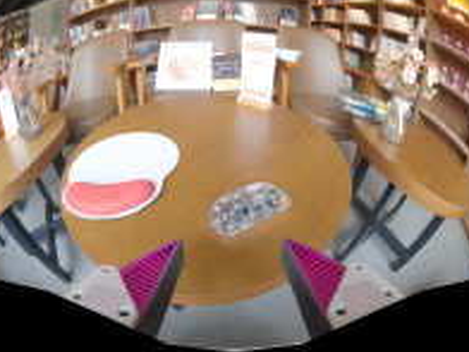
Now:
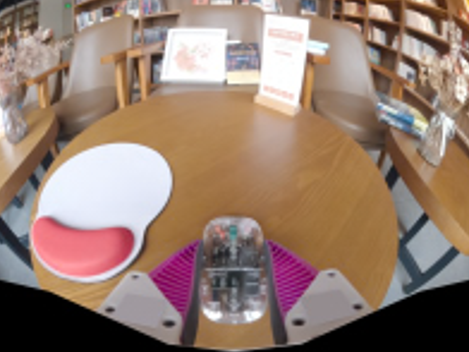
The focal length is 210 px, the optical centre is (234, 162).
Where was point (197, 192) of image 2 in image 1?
[197, 158]
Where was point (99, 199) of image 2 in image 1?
[123, 167]
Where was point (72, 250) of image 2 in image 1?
[107, 195]
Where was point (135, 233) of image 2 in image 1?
[155, 182]
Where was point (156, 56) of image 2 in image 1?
[150, 68]
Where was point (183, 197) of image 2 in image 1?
[187, 161]
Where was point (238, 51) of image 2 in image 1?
[222, 62]
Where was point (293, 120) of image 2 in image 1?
[267, 114]
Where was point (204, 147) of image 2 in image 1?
[200, 132]
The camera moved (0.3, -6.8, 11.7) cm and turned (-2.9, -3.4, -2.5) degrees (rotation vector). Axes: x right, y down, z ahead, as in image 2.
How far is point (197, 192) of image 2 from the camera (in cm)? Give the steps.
Match in image 1: (197, 158)
Lens distortion: small
Corrected for the turn = (197, 158) rotated by (2.9, 3.4, 2.5) degrees = (210, 146)
Disparity in y = 146 - 192 = -46 px
Pixels from centre = 146 - 162 = -16 px
Depth = (focal length · move down - pixels from centre · move ahead) / disparity = (210 · (-6.8) - (-16) · 11.7) / (-46) = (-1428 - (-187.2)) / (-46) = -1240.8 / (-46) = 27.0 cm
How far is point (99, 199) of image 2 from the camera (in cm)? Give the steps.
Match in image 1: (123, 167)
Lens distortion: too large to triangulate
Depth by eye ≈ 24.0 cm
